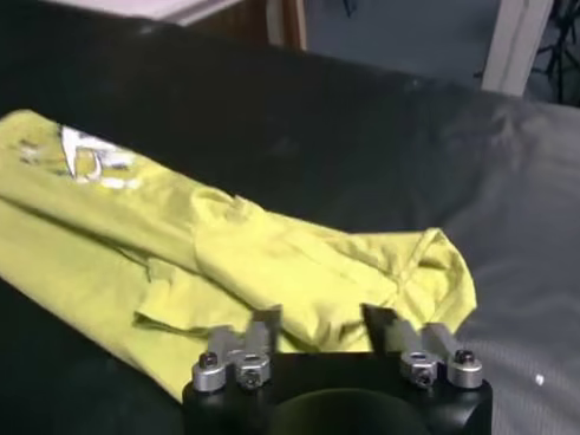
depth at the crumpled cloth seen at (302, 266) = 31cm
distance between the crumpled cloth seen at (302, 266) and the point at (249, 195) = 13cm
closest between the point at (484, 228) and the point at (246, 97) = The point at (484, 228)
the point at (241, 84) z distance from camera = 60cm
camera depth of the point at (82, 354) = 30cm
